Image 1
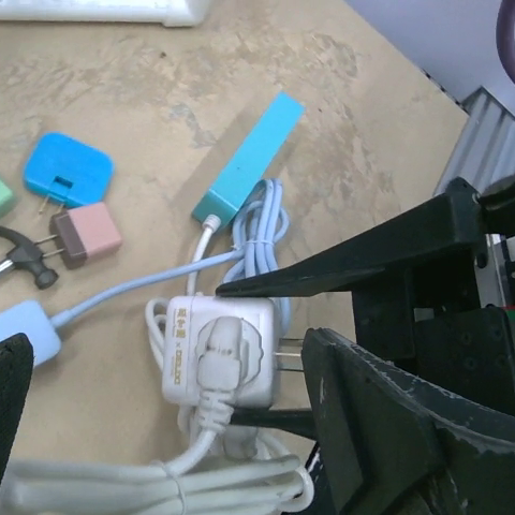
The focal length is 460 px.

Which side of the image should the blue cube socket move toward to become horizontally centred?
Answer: right
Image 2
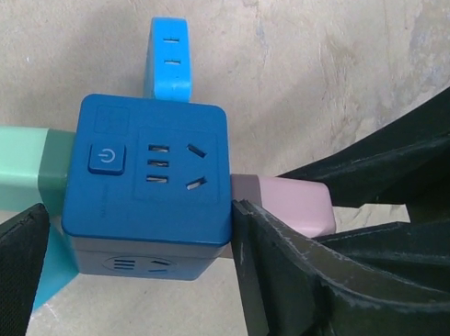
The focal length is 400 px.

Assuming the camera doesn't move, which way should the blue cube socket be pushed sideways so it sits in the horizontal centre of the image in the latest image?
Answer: right
